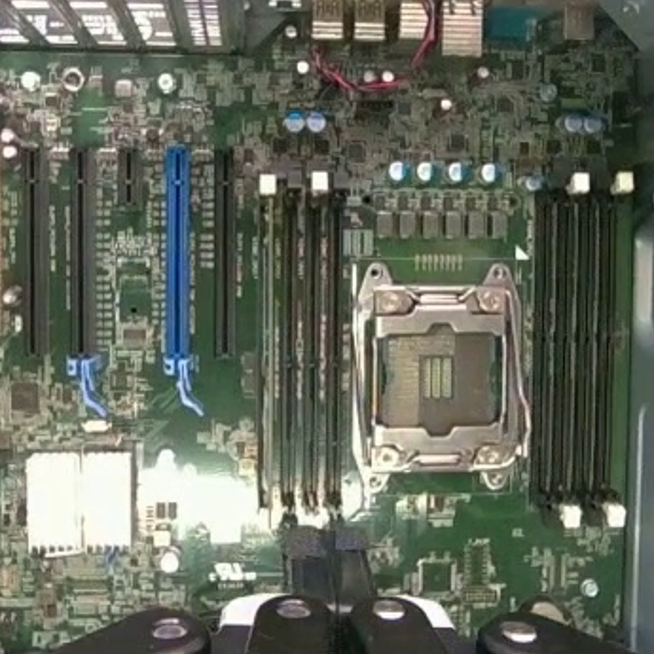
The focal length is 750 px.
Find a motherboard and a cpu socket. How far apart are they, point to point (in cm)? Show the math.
Motherboard: pixel (245, 300), depth: about 33.2 cm
Cpu socket: pixel (438, 381), depth: about 33.6 cm
Difference across the image: about 9.4 cm
Depth difference = 33.6 - 33.2 = 0.4 cm
Total distance = sqrt(difference across the image^2 + depth difference^2) = sqrt(9.4^2 + 0.4^2) = 9.4 cm
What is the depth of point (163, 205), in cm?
32.7
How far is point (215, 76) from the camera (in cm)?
32.8
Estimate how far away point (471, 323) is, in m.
0.332
